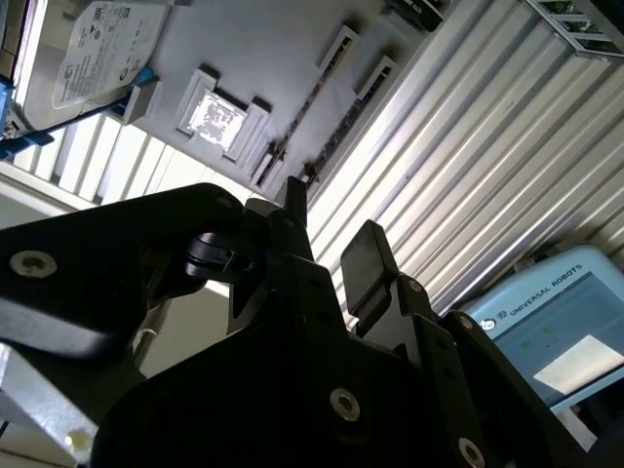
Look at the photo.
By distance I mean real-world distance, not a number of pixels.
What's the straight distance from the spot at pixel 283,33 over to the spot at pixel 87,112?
15.0 cm

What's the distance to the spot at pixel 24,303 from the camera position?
6.0 cm

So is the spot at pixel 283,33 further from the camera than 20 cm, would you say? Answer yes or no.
Yes

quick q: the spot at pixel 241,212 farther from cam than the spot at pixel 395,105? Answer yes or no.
No

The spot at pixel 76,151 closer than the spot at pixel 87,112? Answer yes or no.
No

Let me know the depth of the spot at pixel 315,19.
28.5 cm

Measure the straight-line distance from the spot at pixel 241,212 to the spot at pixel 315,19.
23.6 cm

